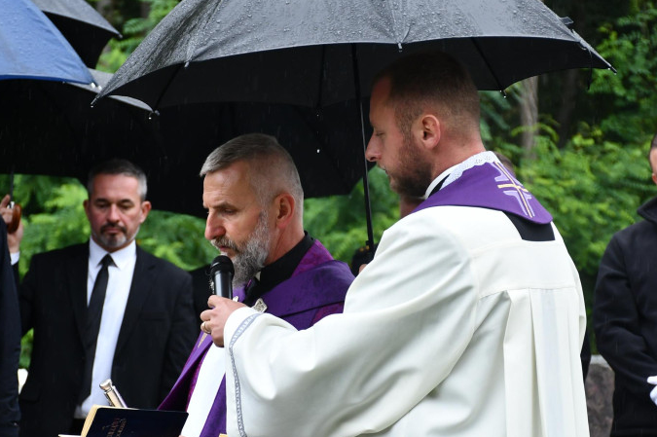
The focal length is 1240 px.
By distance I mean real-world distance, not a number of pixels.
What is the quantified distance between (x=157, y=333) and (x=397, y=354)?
3.03 metres

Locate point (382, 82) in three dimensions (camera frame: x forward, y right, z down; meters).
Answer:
(3.14, 0.13, -0.34)

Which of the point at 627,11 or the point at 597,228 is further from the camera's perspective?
the point at 627,11

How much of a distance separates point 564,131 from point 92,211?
11830 mm

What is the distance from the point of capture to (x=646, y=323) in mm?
5888

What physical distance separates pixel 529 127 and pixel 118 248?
8224 mm

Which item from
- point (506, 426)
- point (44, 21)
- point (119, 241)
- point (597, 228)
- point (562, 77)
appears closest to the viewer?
point (506, 426)

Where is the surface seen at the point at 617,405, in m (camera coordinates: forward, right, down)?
(5.90, 1.38, 0.89)

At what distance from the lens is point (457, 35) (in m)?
3.13

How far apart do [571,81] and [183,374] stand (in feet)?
45.7

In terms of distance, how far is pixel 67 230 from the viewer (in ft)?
31.6

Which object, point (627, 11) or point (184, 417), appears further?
point (627, 11)

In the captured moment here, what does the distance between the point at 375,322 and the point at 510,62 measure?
1594mm

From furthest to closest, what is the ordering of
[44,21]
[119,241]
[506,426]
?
1. [119,241]
2. [44,21]
3. [506,426]

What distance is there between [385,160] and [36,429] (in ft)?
9.65

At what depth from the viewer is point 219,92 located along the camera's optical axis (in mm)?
4106

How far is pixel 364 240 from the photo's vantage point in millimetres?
10240

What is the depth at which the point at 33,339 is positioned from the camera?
573 centimetres

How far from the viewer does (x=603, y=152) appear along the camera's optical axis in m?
14.1

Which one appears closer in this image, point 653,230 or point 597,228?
point 653,230

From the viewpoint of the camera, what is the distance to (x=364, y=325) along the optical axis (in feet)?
9.09

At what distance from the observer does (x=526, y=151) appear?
13476 mm

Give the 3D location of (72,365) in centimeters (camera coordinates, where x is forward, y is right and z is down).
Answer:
(558, -115, 66)
